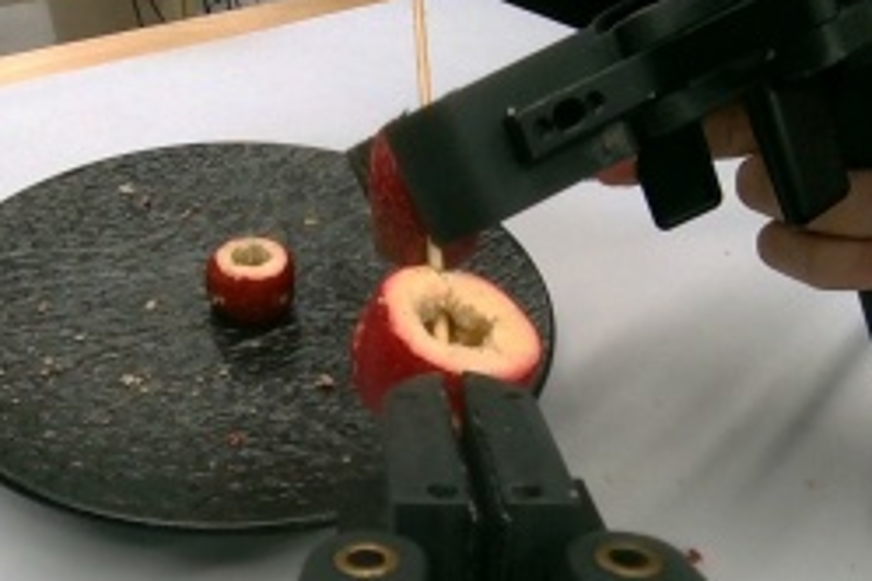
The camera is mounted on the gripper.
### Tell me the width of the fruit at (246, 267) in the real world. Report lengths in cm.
around 3 centimeters

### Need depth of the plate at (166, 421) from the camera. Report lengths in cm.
around 22 centimeters

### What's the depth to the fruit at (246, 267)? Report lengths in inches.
around 10 inches

